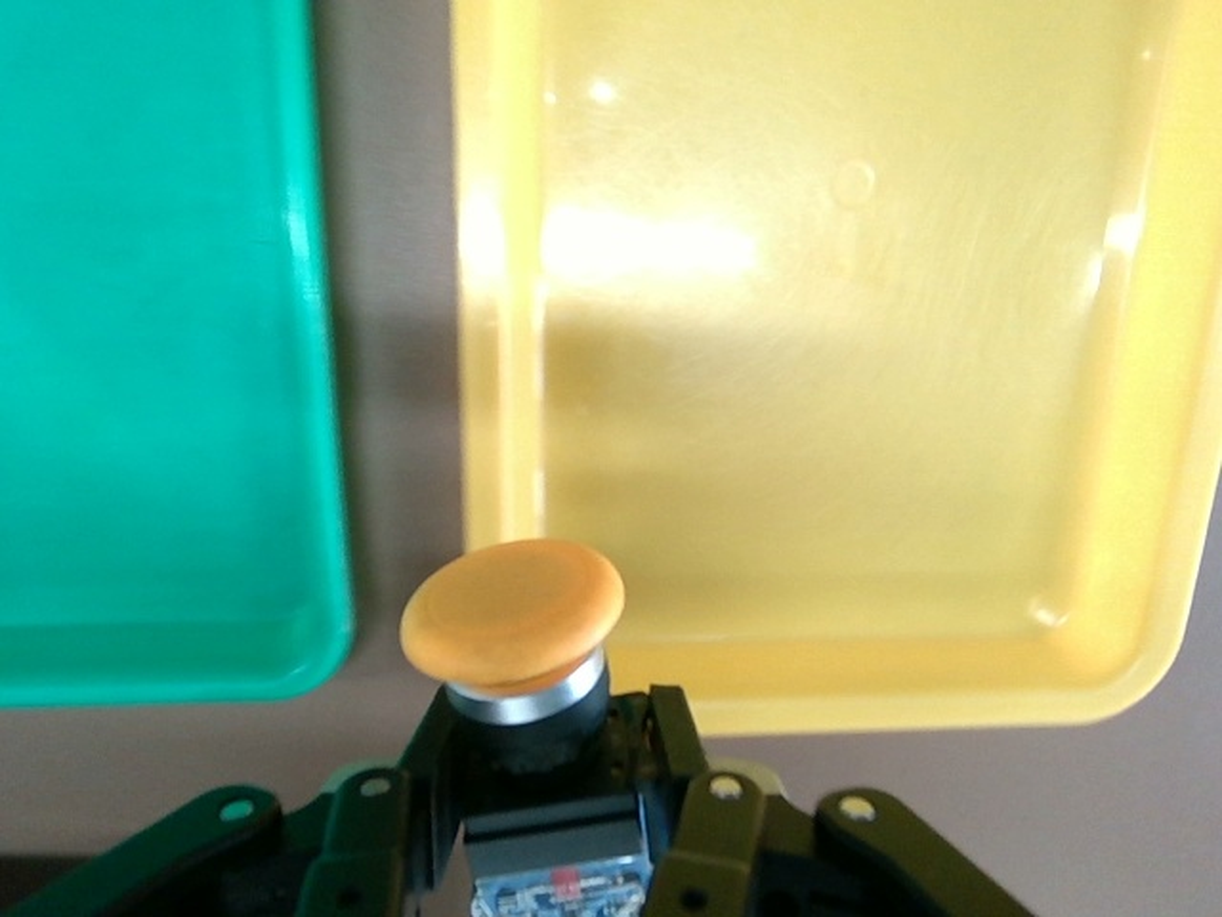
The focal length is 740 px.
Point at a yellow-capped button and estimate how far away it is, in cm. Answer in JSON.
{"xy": [516, 612], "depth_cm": 13.1}
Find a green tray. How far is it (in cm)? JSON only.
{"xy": [176, 562], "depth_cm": 26.9}
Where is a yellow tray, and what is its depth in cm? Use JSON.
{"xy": [842, 285], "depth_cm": 26.4}
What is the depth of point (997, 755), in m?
0.313
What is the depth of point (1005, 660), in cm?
29.3
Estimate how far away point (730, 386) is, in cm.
26.9
